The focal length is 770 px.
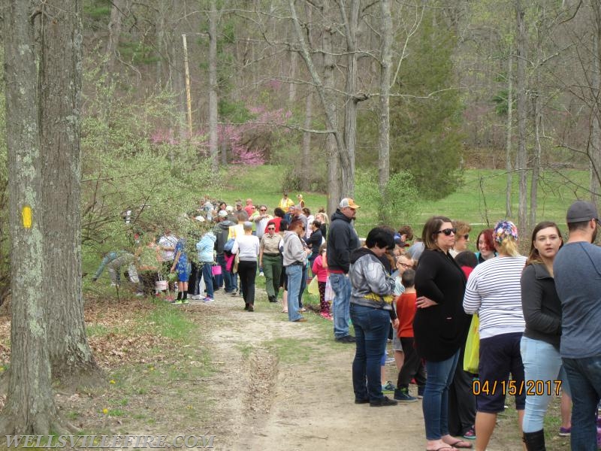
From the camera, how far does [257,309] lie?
15930 mm

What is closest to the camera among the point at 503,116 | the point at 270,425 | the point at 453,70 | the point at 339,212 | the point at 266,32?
the point at 270,425

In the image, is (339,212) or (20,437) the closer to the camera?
(20,437)

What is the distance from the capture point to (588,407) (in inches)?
195

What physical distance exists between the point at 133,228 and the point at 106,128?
2031 millimetres

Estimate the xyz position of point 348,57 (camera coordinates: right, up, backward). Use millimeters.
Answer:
(1343, 4727, -21688)

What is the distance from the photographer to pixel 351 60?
21.5 metres

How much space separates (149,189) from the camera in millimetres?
14656

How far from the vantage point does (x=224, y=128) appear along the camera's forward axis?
52.0m

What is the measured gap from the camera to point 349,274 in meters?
8.19

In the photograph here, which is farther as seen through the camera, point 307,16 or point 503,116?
point 503,116

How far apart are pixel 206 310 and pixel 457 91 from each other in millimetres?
25753

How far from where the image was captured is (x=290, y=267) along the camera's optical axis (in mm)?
14031

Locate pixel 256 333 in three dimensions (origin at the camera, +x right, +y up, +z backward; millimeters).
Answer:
(-739, -1812, -12945)

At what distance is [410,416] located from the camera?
7.81 metres

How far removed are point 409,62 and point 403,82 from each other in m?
0.96

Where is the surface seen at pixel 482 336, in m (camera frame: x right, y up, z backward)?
(1.45, -0.88, -6.14)

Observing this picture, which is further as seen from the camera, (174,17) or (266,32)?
(174,17)

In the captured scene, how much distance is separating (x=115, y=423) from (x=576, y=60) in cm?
1006

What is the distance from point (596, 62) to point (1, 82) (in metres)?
9.80

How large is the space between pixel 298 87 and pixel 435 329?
144 feet

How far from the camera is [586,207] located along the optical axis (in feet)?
16.8

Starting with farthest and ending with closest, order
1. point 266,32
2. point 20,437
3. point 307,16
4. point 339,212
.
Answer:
1. point 307,16
2. point 266,32
3. point 339,212
4. point 20,437
